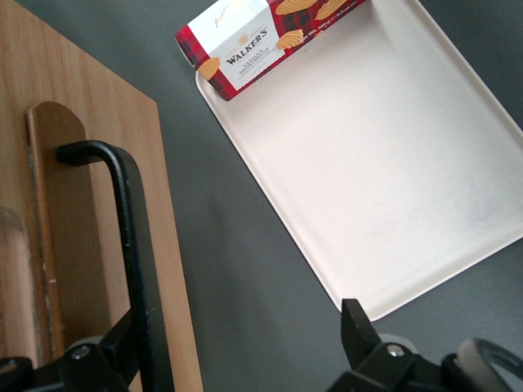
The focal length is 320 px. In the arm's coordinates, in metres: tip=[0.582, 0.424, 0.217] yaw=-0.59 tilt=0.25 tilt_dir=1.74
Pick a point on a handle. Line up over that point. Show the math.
Handle: pixel (134, 260)
Spot straight below the gripper: (292, 249)
Error right in the image ≈ -0.033 m
Error up in the image ≈ 0.027 m (measured parallel to the ground, though from here the point appears below the landing spot)
Image right, in the arm's axes = (cos(yaw), sin(yaw)) = (cos(-0.59), sin(-0.59)) = (0.831, -0.556)
Image up, in the arm's axes = (-sin(yaw), cos(yaw)) = (0.556, 0.831)
Move = error right × image right + error up × image up = -0.033 × (0.831, -0.556) + 0.027 × (0.556, 0.831) = (-0.012, 0.041) m
Target = tip + move = (0.582, 0.424) + (-0.012, 0.041) = (0.570, 0.465) m
Distance to move = √((-0.012)² + 0.041²) = 0.043 m
Lined up before moving (within 0.02 m)? 0.043 ≥ 0.02, so no
